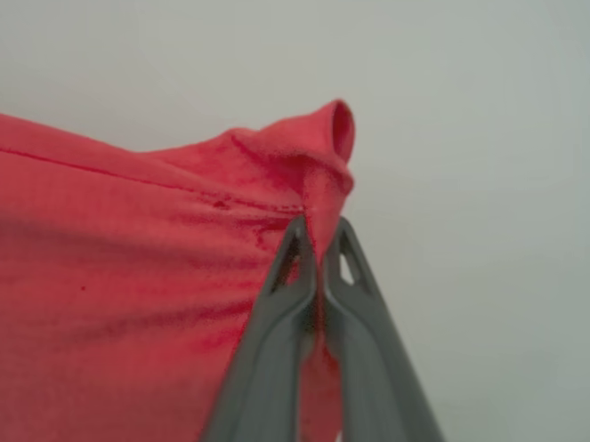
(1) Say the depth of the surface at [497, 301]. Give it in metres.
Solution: I'd say 0.362 m.
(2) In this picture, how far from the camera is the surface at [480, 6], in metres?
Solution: Roughly 0.268 m from the viewpoint.
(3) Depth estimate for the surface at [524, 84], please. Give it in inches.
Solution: About 11.2 in.
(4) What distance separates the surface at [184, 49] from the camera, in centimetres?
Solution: About 30.0 cm.
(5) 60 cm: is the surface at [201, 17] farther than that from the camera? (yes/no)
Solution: no
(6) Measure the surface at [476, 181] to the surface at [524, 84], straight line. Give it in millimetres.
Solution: Estimated: 75 mm.
